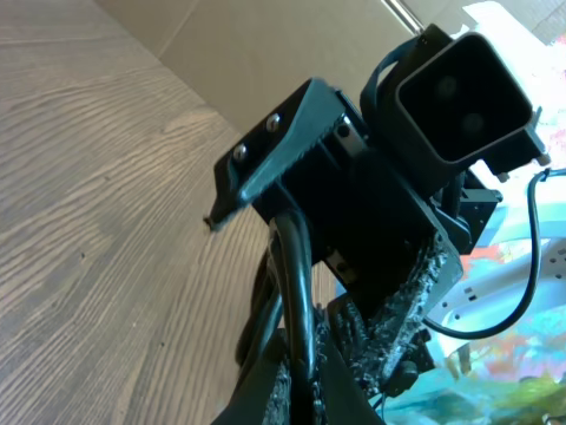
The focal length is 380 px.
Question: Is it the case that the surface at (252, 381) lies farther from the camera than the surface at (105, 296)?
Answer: no

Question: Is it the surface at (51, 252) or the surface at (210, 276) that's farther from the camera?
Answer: Of the surface at (51, 252) and the surface at (210, 276), the one farther from the camera is the surface at (210, 276).

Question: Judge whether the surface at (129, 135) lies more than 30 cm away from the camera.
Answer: yes

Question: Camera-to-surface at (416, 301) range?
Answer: Measured from the camera, the surface at (416, 301) is 14.4 cm away.

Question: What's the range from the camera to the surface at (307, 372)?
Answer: By my estimate, the surface at (307, 372) is 7.5 cm from the camera.

